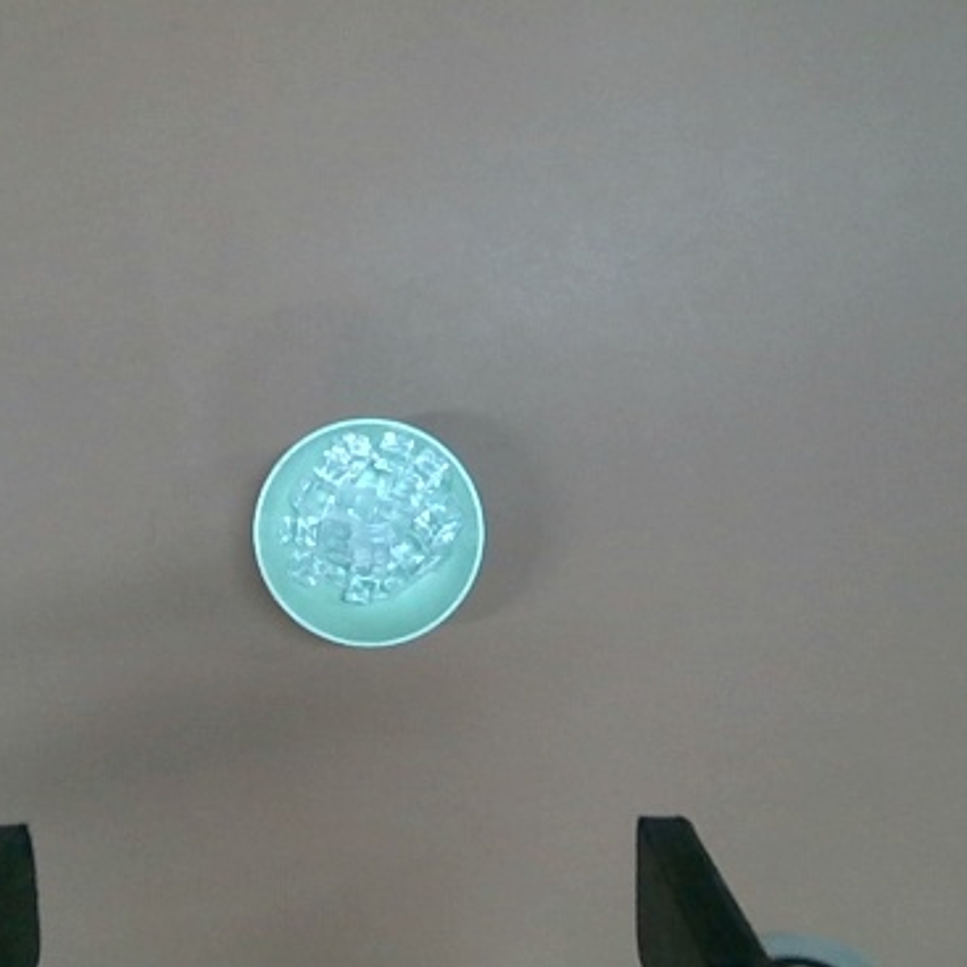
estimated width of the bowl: 5.5 in
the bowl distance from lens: 24.6 in
